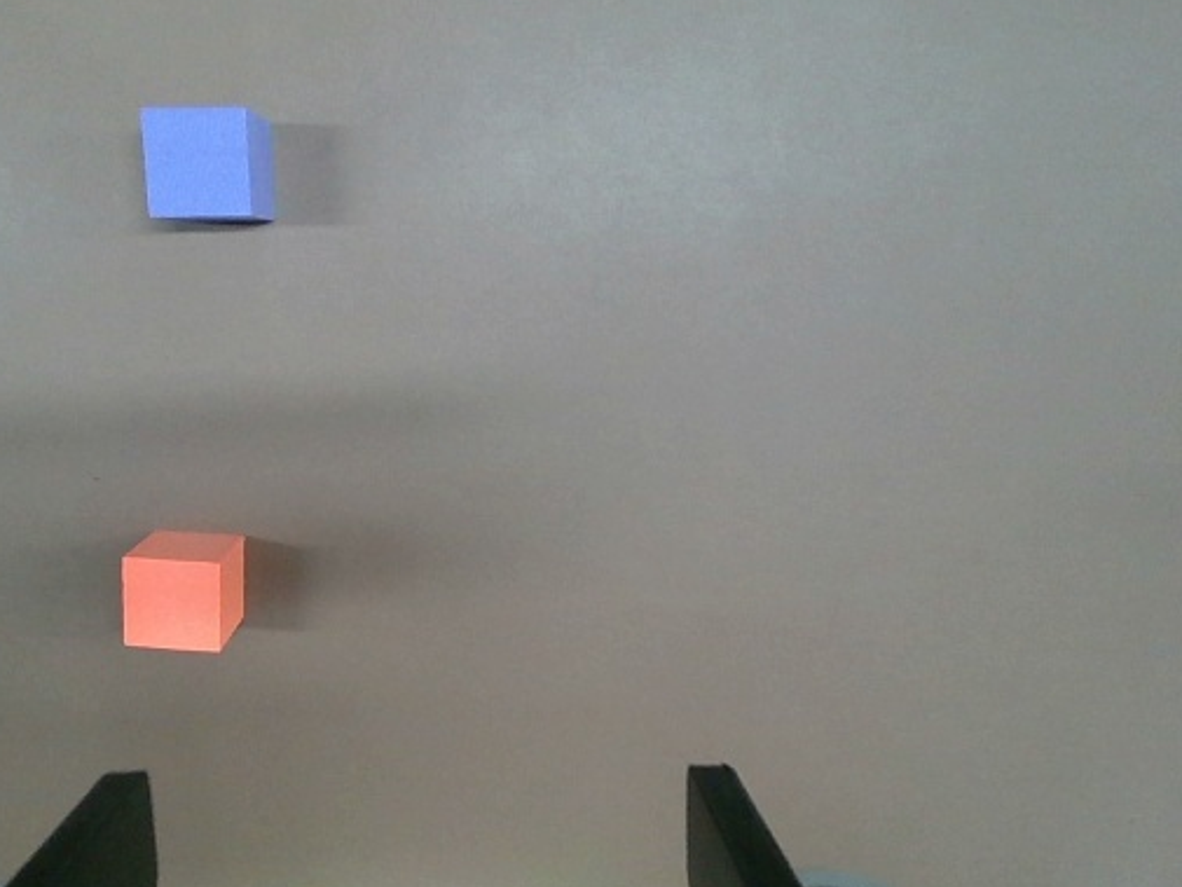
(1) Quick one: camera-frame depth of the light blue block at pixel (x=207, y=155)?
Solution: Approximately 0.510 m.
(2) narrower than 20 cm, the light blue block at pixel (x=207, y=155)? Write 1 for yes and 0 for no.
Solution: 1
